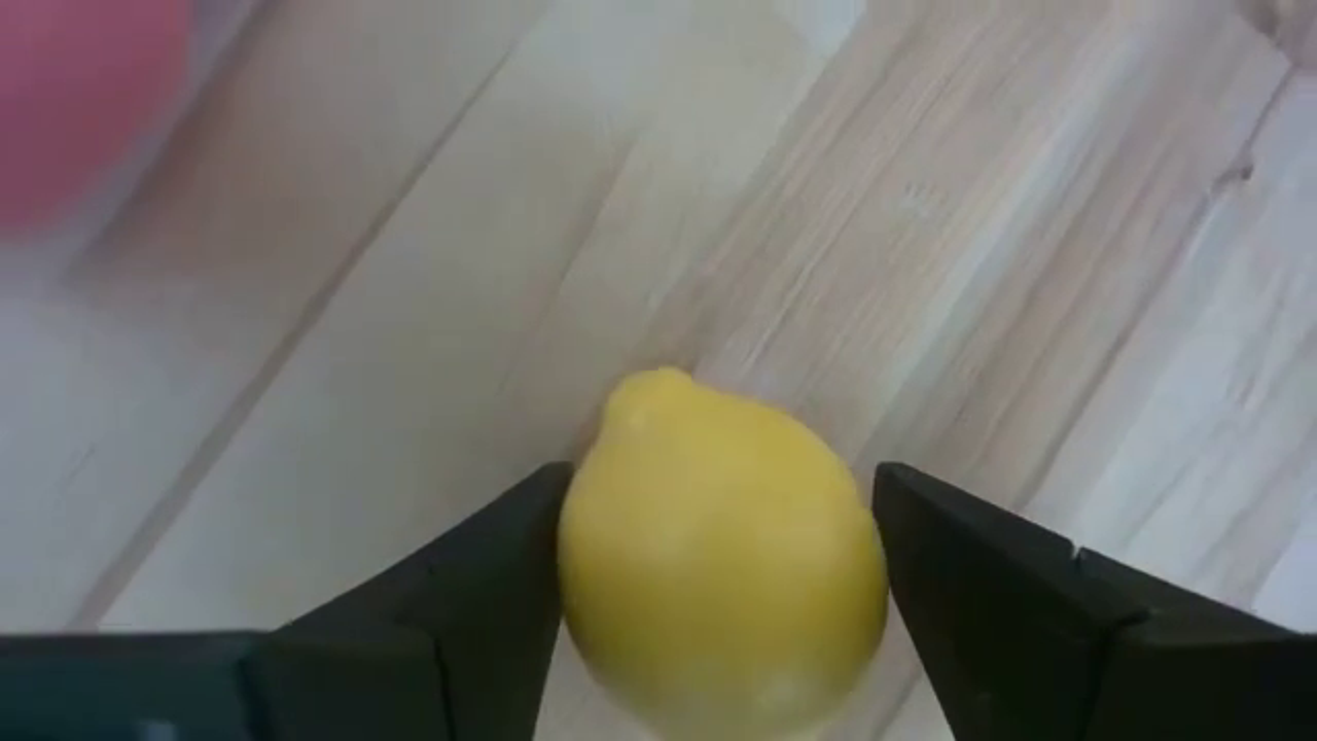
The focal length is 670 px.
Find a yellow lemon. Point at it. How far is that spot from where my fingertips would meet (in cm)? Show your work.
Where the fingertips would meet: at (725, 489), depth: about 10.9 cm
Yellow lemon: at (725, 567), depth: about 7.3 cm
Forward = object depth - fingertip depth = 7.3 - 10.9 = -3.6 cm
Right of the fingertips: about -0.3 cm
Down from the fingertips: about 0.2 cm
Distance = sqrt(forward^2 + right^2 + down^2) = sqrt((-3.6)^2 + (-0.3)^2 + 0.2^2) = 3.6 cm
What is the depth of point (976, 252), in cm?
11.9
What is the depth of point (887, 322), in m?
0.117
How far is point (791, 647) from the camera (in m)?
0.073
